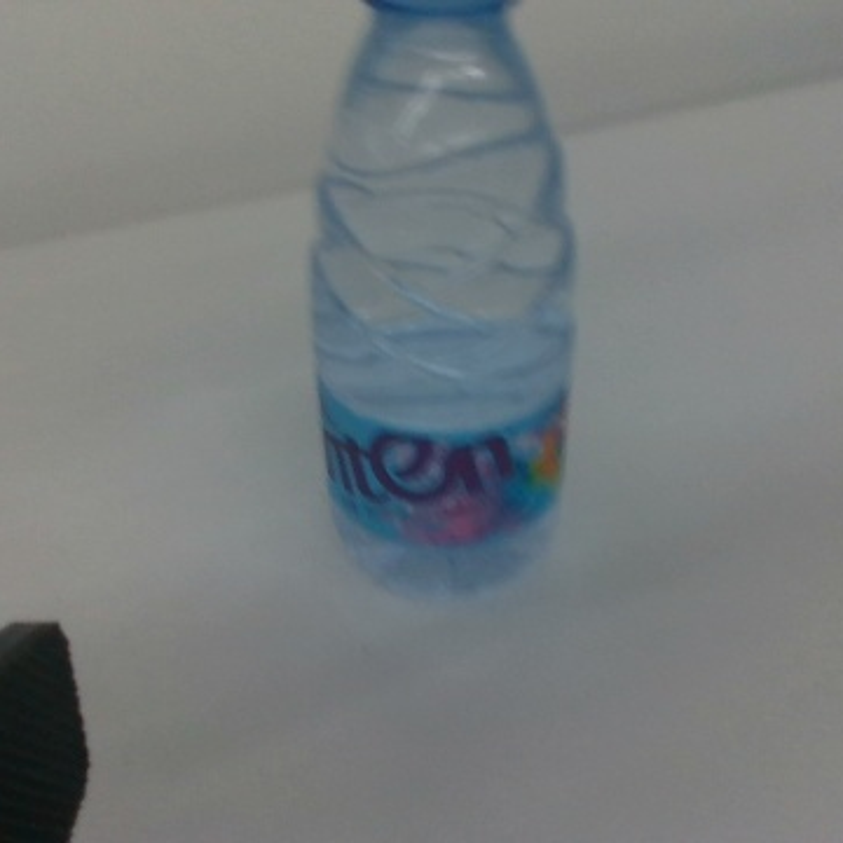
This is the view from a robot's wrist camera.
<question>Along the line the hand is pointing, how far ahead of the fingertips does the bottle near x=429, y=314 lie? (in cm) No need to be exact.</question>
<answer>13 cm</answer>
